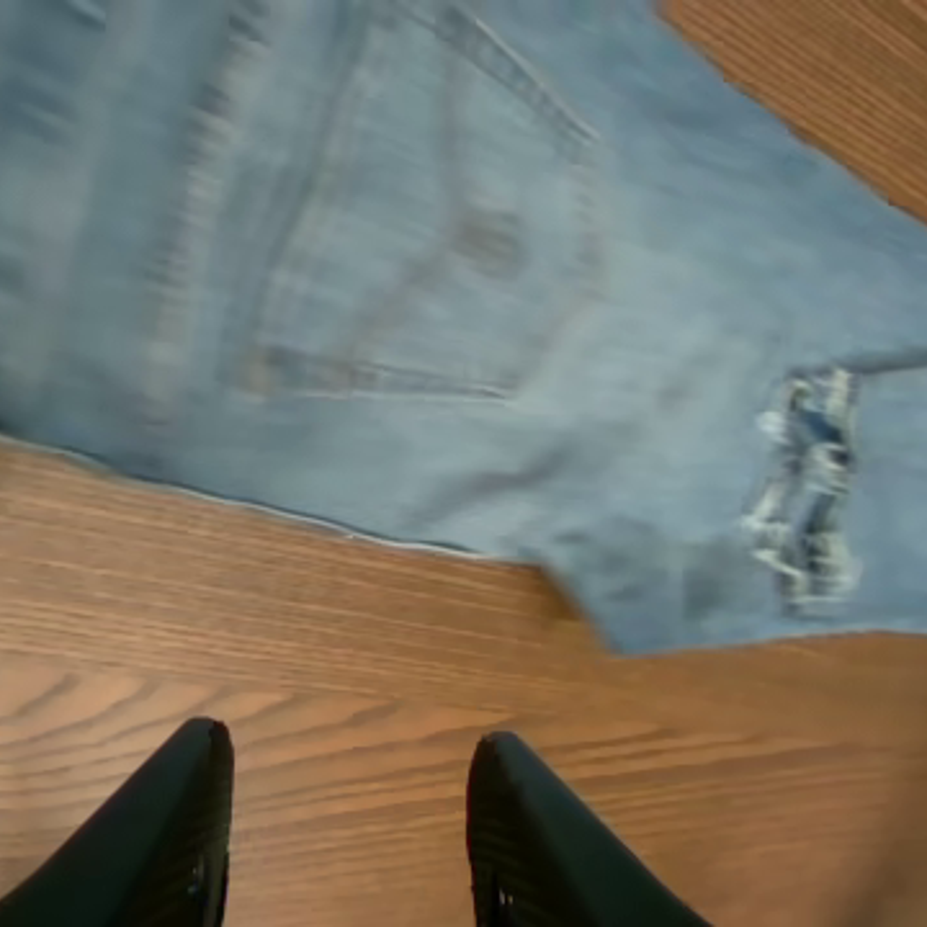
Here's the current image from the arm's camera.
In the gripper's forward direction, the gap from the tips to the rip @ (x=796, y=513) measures 32.3 centimetres.
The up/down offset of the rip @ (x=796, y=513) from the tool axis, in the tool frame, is 14.9 centimetres down.
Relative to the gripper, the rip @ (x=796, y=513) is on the right.
